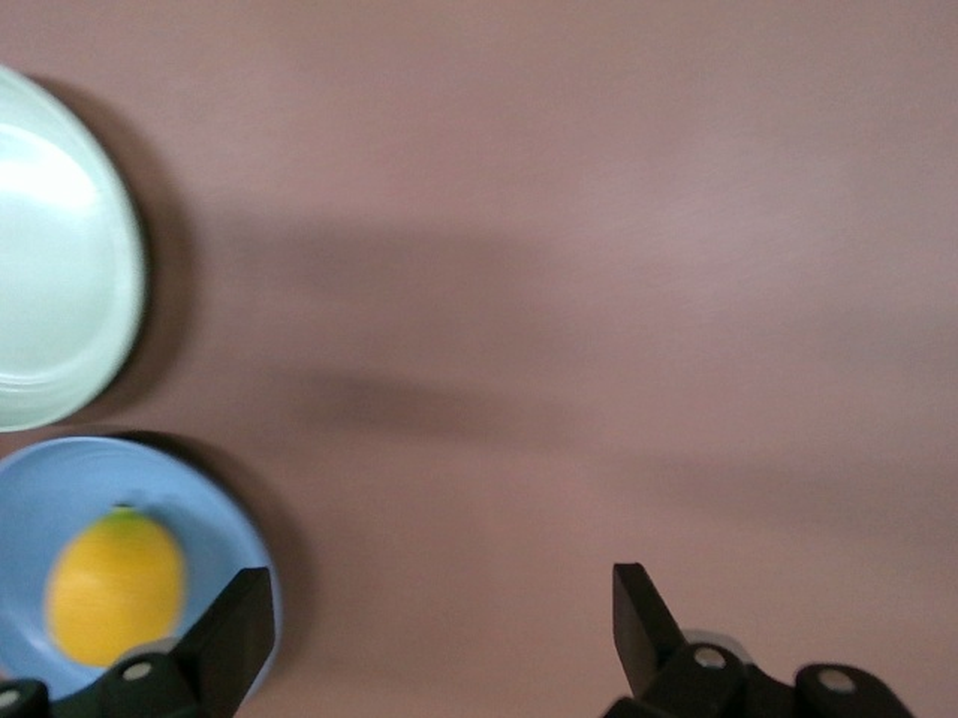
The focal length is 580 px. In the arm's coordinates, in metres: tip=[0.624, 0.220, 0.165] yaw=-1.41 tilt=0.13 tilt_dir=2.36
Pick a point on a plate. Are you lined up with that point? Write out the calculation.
Plate: pixel (45, 494)
Where the gripper would land: (492, 409)
Offset right in the picture ≈ -0.276 m
Offset up in the picture ≈ -0.055 m
Picture right, in the arm's axes = (cos(yaw), sin(yaw)) = (cos(-1.41), sin(-1.41)) = (0.160, -0.987)
Picture up, in the arm's axes = (-sin(yaw), cos(yaw)) = (0.987, 0.160)
Move = offset right · picture right + offset up · picture up = -0.276 · (0.160, -0.987) + (-0.055) · (0.987, 0.160) = (-0.098, 0.264) m
Target = tip + move = (0.624, 0.220) + (-0.098, 0.264) = (0.526, 0.484) m
Length of the move = √((-0.098)² + 0.264²) = 0.282 m
Lined up (within 0.02 m)? 0.282 ≥ 0.02, so no
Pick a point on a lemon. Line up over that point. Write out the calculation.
Lemon: pixel (116, 585)
Where the gripper would land: (492, 409)
Offset right in the picture ≈ -0.199 m
Offset up in the picture ≈ -0.086 m
Picture right, in the arm's axes = (cos(yaw), sin(yaw)) = (cos(-1.41), sin(-1.41)) = (0.160, -0.987)
Picture up, in the arm's axes = (-sin(yaw), cos(yaw)) = (0.987, 0.160)
Move = offset right · picture right + offset up · picture up = -0.199 · (0.160, -0.987) + (-0.086) · (0.987, 0.160) = (-0.117, 0.183) m
Target = tip + move = (0.624, 0.220) + (-0.117, 0.183) = (0.507, 0.403) m
Length of the move = √((-0.117)² + 0.183²) = 0.217 m
Already lined up (within 0.02 m)? 0.217 ≥ 0.02, so no
